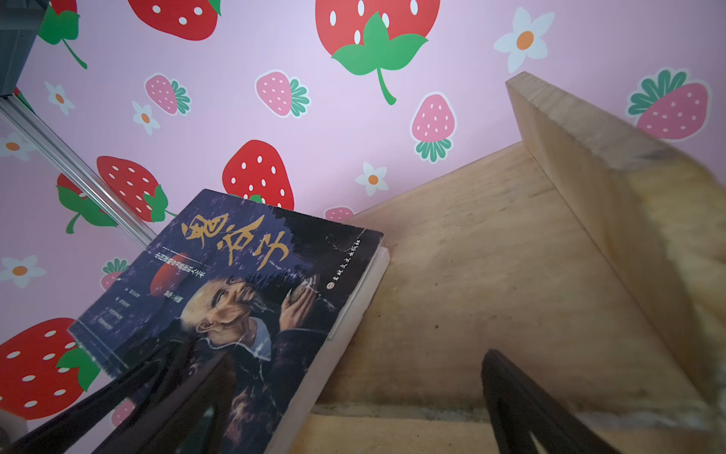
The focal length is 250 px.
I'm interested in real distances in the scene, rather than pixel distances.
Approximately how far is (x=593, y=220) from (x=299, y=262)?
6.03 inches

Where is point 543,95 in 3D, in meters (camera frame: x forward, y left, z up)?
(0.140, -0.102, 0.066)

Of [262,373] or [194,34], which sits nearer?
[262,373]

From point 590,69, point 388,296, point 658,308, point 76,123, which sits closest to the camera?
point 658,308

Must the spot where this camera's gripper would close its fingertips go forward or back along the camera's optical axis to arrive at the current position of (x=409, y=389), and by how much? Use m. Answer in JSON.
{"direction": "forward", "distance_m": 0.021}

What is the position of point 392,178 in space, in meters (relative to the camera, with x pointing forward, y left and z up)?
(0.461, -0.062, 0.076)

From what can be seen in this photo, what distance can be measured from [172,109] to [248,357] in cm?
55.5

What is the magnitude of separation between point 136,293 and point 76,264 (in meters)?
0.63

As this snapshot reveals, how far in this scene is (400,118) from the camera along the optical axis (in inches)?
15.98

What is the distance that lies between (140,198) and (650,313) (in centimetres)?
87.4

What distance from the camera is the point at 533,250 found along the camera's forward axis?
0.13m

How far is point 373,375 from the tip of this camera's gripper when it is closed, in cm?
4.5

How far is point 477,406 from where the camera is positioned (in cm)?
9.7

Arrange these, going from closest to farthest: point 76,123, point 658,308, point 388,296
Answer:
point 658,308, point 388,296, point 76,123

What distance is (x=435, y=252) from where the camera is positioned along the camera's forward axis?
0.18 metres

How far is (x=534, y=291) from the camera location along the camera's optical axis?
118 millimetres

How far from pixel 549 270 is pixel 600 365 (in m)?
0.04

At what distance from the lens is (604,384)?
0.08 metres

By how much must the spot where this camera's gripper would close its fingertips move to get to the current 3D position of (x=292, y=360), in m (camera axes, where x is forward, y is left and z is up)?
(0.031, 0.033, -0.013)

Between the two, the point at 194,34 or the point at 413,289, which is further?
the point at 194,34

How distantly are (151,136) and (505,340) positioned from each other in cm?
70.7

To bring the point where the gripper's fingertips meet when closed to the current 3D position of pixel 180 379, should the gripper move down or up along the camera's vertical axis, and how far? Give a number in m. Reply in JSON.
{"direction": "down", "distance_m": 0.020}

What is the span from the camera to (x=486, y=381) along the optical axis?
0.09m

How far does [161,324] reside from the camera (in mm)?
165

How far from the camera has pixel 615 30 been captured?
29.7 centimetres

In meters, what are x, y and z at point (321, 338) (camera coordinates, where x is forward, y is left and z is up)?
(0.130, 0.019, -0.055)

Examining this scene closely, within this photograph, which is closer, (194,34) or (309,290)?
(309,290)
